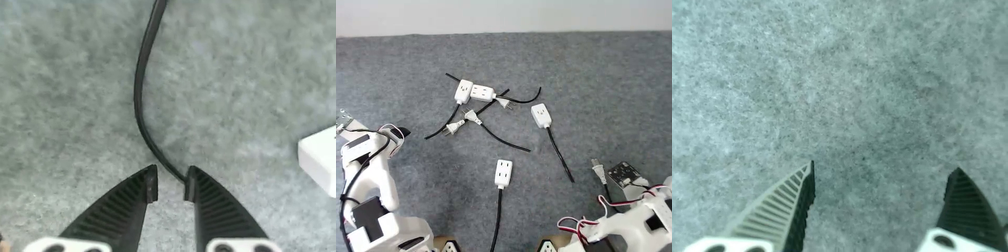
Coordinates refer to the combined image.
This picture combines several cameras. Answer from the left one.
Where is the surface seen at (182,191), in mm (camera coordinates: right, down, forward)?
(5, 39, 140)

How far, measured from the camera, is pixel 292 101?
12.6 centimetres

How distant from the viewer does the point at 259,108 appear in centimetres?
12.4

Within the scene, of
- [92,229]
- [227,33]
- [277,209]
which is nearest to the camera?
[92,229]

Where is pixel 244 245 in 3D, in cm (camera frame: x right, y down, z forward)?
(2.3, 3.7, 7.5)

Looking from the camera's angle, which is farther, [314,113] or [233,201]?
[314,113]

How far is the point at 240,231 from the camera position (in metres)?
0.081

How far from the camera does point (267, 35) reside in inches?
4.20

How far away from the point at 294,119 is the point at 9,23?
139 millimetres

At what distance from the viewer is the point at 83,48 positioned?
3.70 inches

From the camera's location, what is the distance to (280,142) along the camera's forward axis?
0.137m

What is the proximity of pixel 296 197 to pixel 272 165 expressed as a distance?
0.040m

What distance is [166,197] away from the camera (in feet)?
0.457

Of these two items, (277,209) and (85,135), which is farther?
(277,209)

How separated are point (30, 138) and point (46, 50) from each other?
0.132 feet

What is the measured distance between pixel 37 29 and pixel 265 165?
0.133 m

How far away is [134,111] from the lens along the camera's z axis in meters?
0.110

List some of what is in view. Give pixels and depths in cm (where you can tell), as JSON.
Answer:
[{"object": "black cord", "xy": [138, 94]}, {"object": "white block", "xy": [320, 162], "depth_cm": 12.0}]
